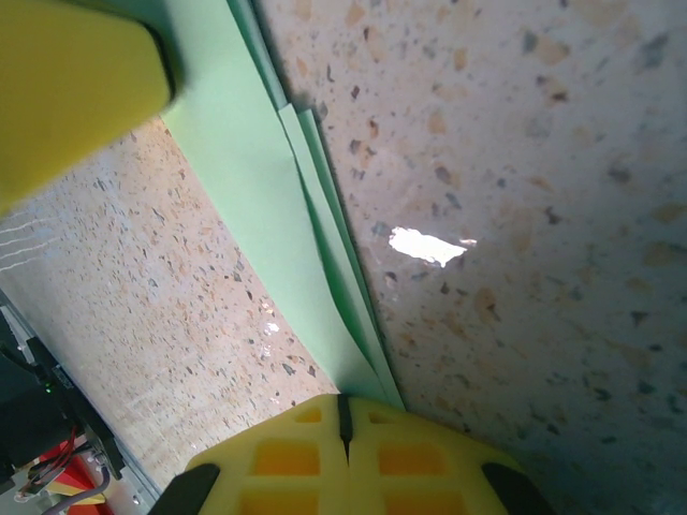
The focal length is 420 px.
> Figure out the depth difference between the spot at pixel 290,396 and the closer spot at pixel 66,77
Give it in cm. Roughly is fine. Write numbers in words.
five centimetres
> Figure out the depth difference between the spot at pixel 294,401 and the closer spot at pixel 295,439
Give it in cm. Roughly is fine. Write numbers in words.
four centimetres
> Figure out the depth difference between the spot at pixel 39,334 and the closer spot at pixel 444,393
Give it in cm. Roughly is fine. Write numbers in words.
thirty-nine centimetres
> The spot at pixel 69,119 is less than 4 centimetres from camera, true?
no
> How far is the spot at pixel 294,401 away from the spot at pixel 444,393? Give it in cm. Roughly is fine. Write numbers in words.
five centimetres
> Distance of the spot at pixel 295,439 relative to the spot at pixel 66,77? Give it in cm. Roughly is fine. Write numbers in words.
seven centimetres
> I'd like to know the distance between the spot at pixel 69,119 and the spot at pixel 39,334. Give it in cm. Roughly is fine. Write numbers in words.
fifty centimetres
